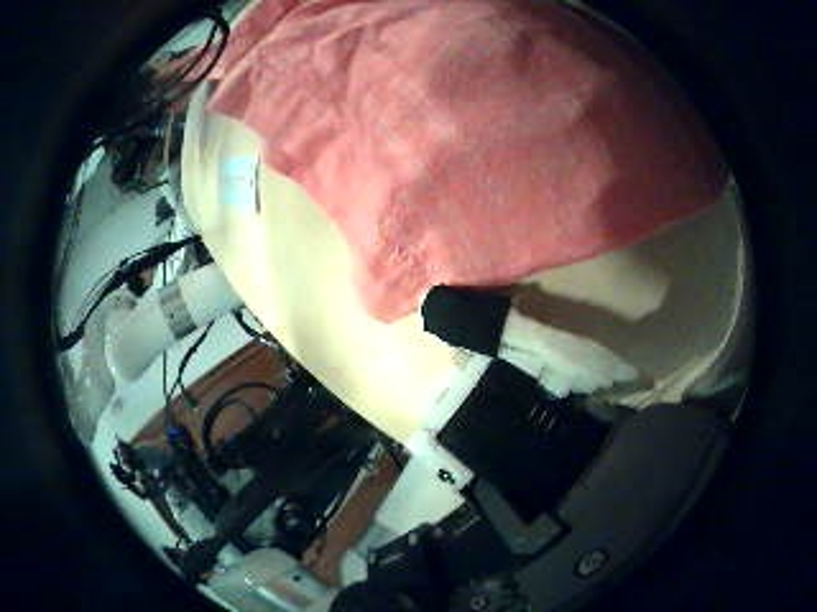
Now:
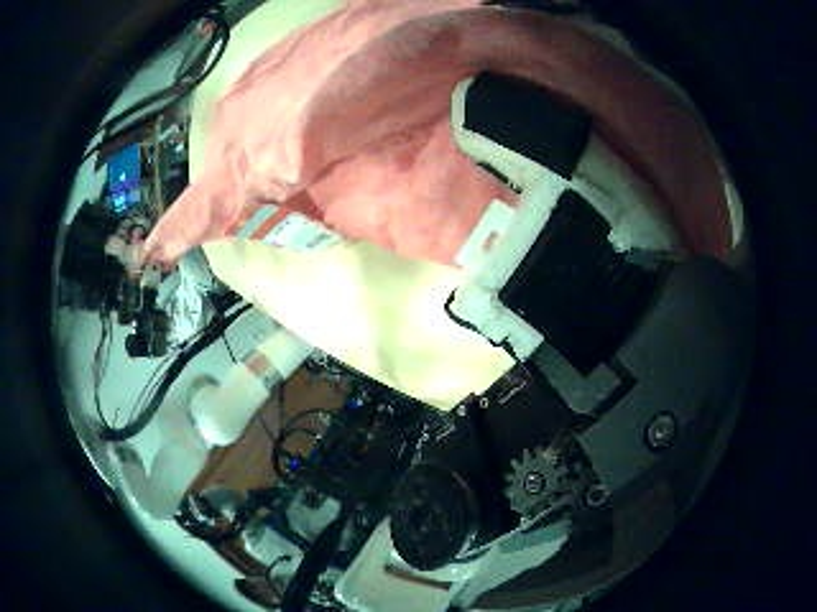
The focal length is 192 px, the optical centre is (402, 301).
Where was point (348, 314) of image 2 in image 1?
[238, 216]
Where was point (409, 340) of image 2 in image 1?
[296, 255]
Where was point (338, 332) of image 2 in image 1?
[237, 257]
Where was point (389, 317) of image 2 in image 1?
[269, 201]
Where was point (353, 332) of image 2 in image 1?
[245, 252]
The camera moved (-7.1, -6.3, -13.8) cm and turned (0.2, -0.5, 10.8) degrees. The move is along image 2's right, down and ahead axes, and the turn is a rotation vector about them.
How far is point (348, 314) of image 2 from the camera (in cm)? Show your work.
Match in image 1: (238, 216)
Lens distortion: too large to triangulate
Depth: about 26.0 cm
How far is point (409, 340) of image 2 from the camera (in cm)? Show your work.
Match in image 1: (296, 255)
Lens distortion: too large to triangulate
Depth: about 23.6 cm
